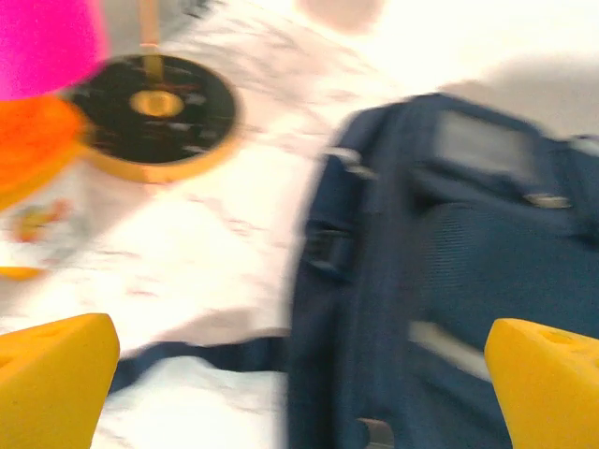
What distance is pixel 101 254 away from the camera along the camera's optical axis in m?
0.261

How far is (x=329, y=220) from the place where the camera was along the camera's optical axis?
0.275 meters

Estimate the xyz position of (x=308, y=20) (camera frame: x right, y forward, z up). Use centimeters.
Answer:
(1.4, 49.7, 27.7)

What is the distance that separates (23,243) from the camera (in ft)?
0.683

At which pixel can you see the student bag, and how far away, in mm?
[449, 281], 204 mm

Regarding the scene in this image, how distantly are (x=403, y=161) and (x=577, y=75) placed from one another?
0.965 ft

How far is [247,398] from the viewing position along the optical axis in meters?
0.227

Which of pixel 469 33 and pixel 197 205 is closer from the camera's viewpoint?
pixel 197 205

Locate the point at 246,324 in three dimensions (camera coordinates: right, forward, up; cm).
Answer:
(-3.6, 25.3, -7.0)

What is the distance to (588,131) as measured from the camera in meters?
0.448

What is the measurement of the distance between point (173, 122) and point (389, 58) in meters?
0.314

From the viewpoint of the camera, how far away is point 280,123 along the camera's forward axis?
1.251 ft

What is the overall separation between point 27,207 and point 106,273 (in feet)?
0.253

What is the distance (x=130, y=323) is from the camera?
238mm

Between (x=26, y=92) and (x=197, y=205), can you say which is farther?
(x=197, y=205)

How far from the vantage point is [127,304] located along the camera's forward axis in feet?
0.805

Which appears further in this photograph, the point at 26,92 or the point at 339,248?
the point at 339,248

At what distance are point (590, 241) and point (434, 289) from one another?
145 millimetres
